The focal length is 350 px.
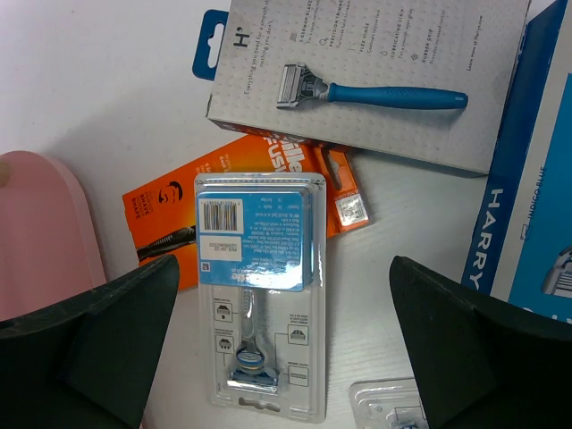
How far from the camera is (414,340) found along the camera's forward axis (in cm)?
11.9

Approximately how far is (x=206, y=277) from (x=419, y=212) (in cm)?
16.3

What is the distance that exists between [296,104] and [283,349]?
0.182 m

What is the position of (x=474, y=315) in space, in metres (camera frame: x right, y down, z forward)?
(0.044, 0.024, 0.081)

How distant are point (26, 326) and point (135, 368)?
44mm

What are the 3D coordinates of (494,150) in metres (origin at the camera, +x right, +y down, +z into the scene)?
(0.130, -0.039, 0.216)

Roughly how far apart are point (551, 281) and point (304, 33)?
0.673ft

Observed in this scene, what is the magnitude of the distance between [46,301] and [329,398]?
28.1 cm

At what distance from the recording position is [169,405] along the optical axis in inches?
12.53

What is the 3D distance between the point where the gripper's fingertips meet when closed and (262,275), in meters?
0.102

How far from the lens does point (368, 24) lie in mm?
223

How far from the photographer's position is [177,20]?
1.097 feet

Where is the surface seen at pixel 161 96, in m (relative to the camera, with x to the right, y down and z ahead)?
(-0.118, -0.112, 0.337)

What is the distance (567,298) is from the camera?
18.4 centimetres

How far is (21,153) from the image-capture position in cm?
35.6

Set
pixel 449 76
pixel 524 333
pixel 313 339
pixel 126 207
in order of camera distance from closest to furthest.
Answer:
pixel 524 333, pixel 449 76, pixel 313 339, pixel 126 207

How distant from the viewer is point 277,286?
24.5cm

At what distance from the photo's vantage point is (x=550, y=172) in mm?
183

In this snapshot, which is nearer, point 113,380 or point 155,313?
point 113,380

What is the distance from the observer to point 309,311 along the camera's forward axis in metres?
0.263

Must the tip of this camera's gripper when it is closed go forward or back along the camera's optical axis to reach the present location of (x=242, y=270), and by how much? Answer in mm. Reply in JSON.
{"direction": "forward", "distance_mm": 101}

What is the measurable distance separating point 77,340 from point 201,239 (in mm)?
177

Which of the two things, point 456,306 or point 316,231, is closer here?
point 456,306

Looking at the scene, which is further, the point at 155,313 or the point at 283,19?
the point at 283,19

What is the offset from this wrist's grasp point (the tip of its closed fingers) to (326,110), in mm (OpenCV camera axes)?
(30, -85, 78)

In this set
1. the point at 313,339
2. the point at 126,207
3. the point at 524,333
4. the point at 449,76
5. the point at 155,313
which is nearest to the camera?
the point at 524,333

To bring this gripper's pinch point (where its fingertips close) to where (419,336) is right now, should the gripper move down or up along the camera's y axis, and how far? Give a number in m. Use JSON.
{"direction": "down", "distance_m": 0.021}
